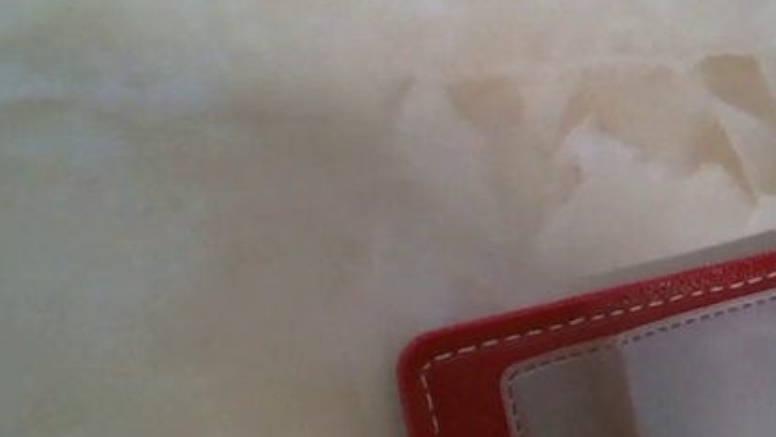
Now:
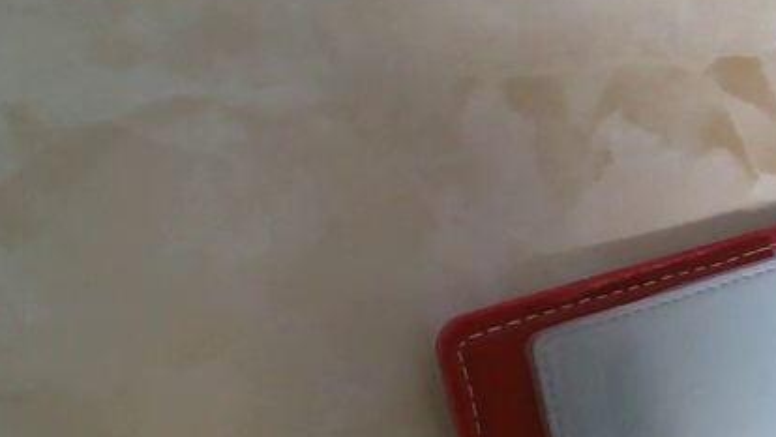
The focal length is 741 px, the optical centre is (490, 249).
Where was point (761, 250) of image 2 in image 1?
[764, 286]
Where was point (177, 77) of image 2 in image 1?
[34, 73]
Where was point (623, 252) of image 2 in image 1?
[597, 289]
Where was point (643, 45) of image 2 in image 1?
[618, 41]
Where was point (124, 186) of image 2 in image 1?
out of view
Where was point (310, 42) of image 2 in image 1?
[205, 31]
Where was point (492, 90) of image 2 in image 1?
[433, 93]
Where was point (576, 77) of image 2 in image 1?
[537, 78]
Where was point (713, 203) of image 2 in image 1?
[704, 230]
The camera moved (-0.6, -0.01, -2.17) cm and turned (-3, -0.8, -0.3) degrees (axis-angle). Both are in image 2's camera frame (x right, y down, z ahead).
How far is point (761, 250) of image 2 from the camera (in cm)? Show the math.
Same point in image 1: (764, 286)
Lens distortion: small
Without the rotation = (764, 286) rotated by (3, 0.8, 0.3) degrees = (775, 249)
Disparity in x = 775 - 761 = 14 px
Pixels from centre = 775 - 490 = 285 px
Depth = (focal length * move right - pixels from centre * move ahead) / disparity = (741 * (-0.6) - 285 * (-2.17)) / 14 = (-444.6 - (-618.45)) / 14 = 173.85 / 14 = 12.4 cm
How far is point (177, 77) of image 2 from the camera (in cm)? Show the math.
Same point in image 1: (34, 73)
Lens distortion: small
Without the rotation = (34, 73) rotated by (3, 0.8, 0.3) degrees = (43, 31)
Disparity in x = 43 - 177 = -134 px
Pixels from centre = 43 - 490 = -447 px
Depth = (focal length * move right - pixels from centre * move ahead) / disparity = (741 * (-0.6) - (-447) * (-2.17)) / (-134) = (-444.6 - 969.99) / (-134) = -1414.59 / (-134) = 10.6 cm
